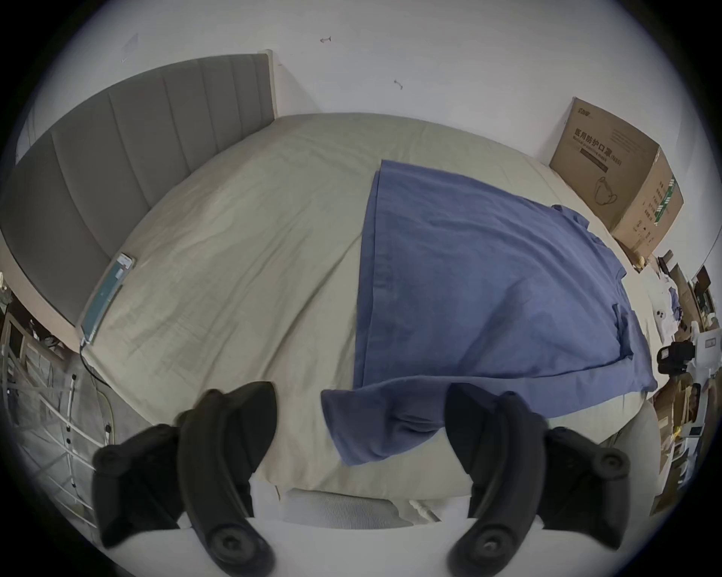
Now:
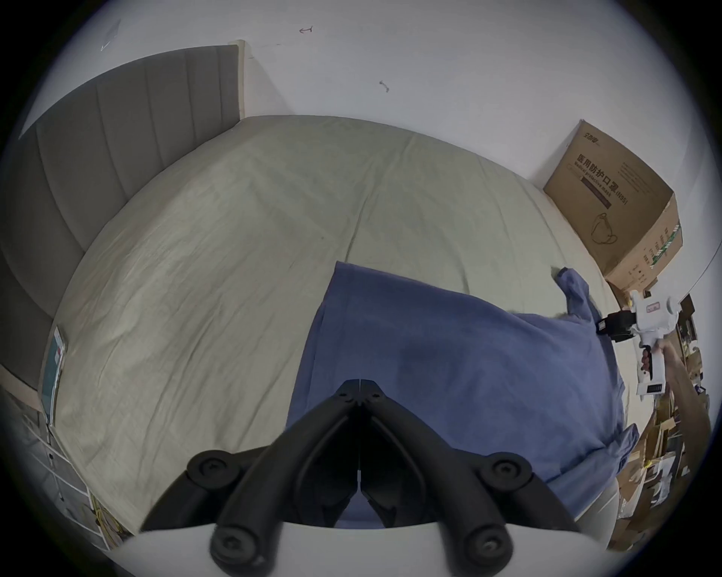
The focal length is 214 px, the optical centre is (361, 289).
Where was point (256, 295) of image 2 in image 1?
[339, 200]
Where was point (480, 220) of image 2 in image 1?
[488, 175]
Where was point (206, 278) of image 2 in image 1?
[295, 195]
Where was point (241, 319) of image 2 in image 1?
[330, 210]
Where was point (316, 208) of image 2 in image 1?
[367, 163]
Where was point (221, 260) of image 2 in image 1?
[305, 186]
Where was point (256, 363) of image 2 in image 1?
[346, 230]
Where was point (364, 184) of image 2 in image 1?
[397, 151]
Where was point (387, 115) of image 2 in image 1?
[403, 108]
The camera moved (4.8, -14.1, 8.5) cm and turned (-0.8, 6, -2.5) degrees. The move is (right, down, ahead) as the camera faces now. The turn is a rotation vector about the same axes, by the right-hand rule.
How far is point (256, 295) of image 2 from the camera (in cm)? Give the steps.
Same point in image 1: (339, 200)
Lens distortion: too large to triangulate
Estimated depth ≈ 19.9 cm
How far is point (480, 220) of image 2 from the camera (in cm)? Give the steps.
Same point in image 1: (488, 175)
Lens distortion: too large to triangulate
Estimated depth ≈ 35.9 cm
